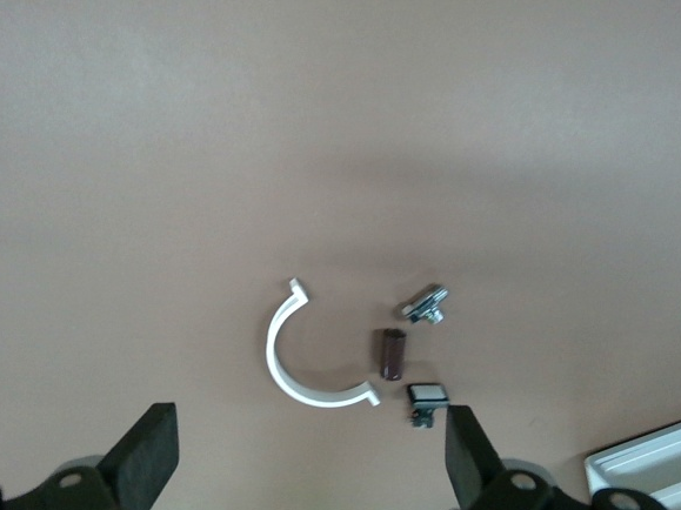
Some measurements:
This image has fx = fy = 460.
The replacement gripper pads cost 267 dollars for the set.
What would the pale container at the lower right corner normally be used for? Holding or sorting items
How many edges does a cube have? A cube has 12 edges.
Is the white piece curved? Yes, it is curved like an arc.
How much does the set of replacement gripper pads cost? 267 dollars
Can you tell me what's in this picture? A few small parts, including a white curved piece, a dark brown cylinder and two small metallic-looking pieces, lie on a plain beige surface in front of a gripper's black fingers, with part of a white tray at the lower right.
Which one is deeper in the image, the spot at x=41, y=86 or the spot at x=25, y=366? The spot at x=25, y=366
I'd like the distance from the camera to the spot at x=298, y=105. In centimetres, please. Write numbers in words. Fifty centimetres
